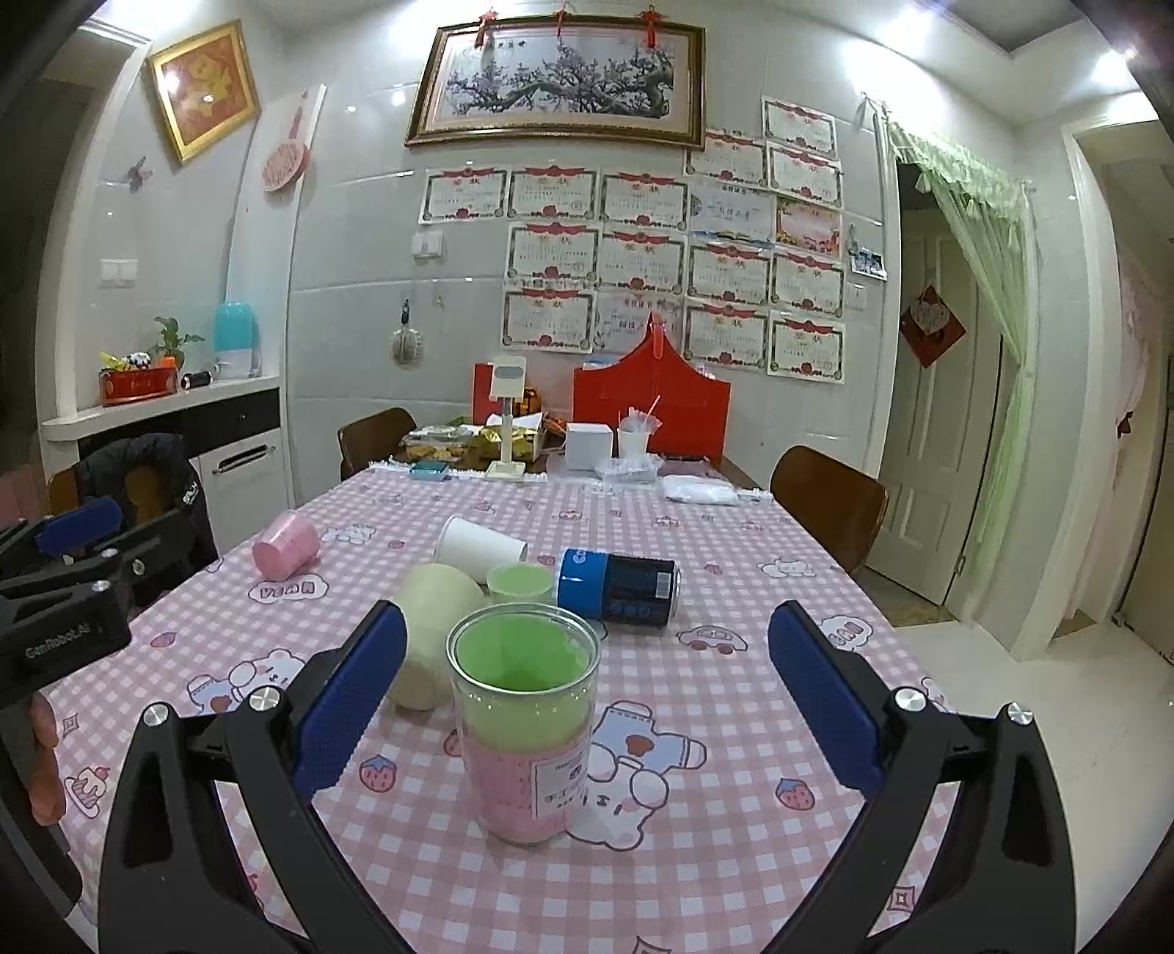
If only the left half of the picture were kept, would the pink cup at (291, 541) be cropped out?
no
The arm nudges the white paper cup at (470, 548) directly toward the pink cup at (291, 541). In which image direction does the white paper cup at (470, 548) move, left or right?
left
